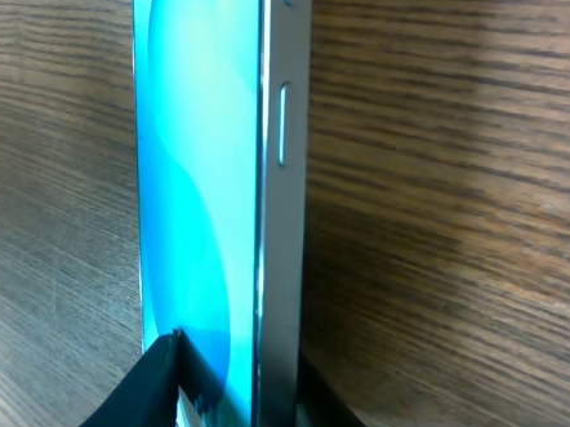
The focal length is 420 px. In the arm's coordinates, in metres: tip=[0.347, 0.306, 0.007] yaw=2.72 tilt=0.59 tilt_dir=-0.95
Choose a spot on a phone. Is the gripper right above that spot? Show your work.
Phone: at (221, 19)
Spot straight below the gripper: (226, 355)
Offset right in the image ≈ 0.007 m
Offset up in the image ≈ 0.068 m
Image right, in the arm's axes = (cos(yaw), sin(yaw)) = (cos(2.72), sin(2.72)) = (-0.912, 0.409)
Image up, in the arm's axes = (-sin(yaw), cos(yaw)) = (-0.409, -0.912)
Move = offset right · image right + offset up · image up = 0.007 · (-0.912, 0.409) + 0.068 · (-0.409, -0.912) = (-0.034, -0.059) m
Goal = tip + move = (0.347, 0.306) + (-0.034, -0.059) = (0.313, 0.247) m
Distance to move = √((-0.034)² + (-0.059)²) = 0.068 m
Lined up (within 0.02 m)? 0.068 ≥ 0.02, so no
